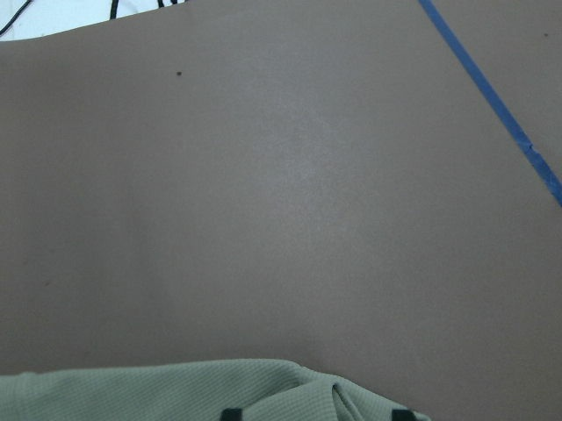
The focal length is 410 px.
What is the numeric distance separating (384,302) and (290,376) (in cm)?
6.8

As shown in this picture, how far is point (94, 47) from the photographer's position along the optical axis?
32.7 centimetres

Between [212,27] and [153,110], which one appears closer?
[153,110]

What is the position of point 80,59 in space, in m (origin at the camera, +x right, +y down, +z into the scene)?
(-0.160, -0.119, 0.322)

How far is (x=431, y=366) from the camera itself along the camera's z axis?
221 millimetres

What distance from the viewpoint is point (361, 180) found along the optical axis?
10.68 inches

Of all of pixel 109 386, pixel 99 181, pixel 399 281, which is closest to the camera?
pixel 109 386

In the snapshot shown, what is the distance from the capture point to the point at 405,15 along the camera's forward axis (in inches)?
13.29

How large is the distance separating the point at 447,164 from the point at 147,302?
0.696 feet

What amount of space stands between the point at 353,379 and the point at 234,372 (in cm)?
6.4

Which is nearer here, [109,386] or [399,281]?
[109,386]

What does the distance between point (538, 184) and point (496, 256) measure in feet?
0.207

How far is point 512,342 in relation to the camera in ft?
0.740

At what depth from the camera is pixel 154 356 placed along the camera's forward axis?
224 millimetres

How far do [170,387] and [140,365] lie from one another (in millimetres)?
22

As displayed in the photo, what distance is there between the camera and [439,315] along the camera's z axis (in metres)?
0.233

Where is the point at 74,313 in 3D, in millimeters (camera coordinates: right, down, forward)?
(-121, 61, 236)

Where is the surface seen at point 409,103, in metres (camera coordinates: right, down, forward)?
(0.094, -0.078, 0.298)

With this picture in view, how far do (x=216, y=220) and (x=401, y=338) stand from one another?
13.1 cm

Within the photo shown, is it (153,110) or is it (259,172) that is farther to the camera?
(153,110)

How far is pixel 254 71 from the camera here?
31.4 centimetres

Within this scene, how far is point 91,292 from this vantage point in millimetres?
241

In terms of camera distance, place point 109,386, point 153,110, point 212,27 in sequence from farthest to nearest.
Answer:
point 212,27
point 153,110
point 109,386
